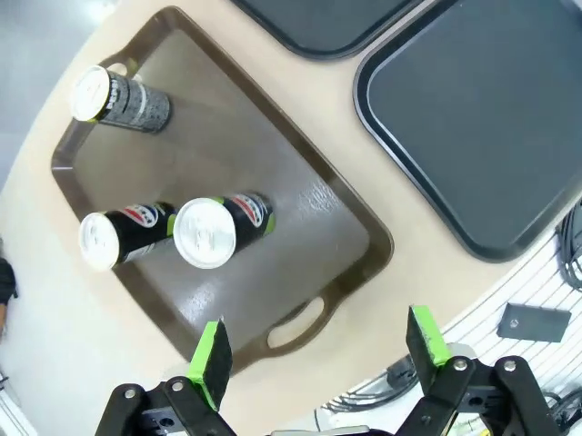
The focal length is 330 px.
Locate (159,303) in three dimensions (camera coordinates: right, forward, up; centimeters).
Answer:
(-16.8, 39.3, -10.4)

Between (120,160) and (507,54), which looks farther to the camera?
(120,160)

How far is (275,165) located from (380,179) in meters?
0.11

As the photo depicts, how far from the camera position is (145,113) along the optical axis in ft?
0.99

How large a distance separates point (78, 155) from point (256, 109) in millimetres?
268

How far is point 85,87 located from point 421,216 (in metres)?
0.35

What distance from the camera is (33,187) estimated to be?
42.2 centimetres

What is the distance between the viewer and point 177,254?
38.0 centimetres

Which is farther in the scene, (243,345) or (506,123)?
(243,345)

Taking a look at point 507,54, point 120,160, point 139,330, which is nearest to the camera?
point 507,54

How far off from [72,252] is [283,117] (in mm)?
369

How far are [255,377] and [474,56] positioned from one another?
1.516 feet

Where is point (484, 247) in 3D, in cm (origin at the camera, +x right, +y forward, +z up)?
(20.8, 31.3, -2.7)

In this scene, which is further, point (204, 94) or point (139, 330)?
point (139, 330)

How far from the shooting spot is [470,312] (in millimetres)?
473

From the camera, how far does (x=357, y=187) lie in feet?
1.09

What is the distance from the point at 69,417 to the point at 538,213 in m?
0.94

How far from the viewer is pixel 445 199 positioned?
1.031 feet

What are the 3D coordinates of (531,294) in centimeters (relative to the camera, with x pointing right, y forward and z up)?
(41.2, 44.9, -12.3)

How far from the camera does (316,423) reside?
50.1 centimetres

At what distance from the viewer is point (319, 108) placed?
0.32 metres

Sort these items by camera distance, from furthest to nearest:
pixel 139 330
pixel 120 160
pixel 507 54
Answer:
1. pixel 139 330
2. pixel 120 160
3. pixel 507 54

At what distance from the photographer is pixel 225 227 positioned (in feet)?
0.77
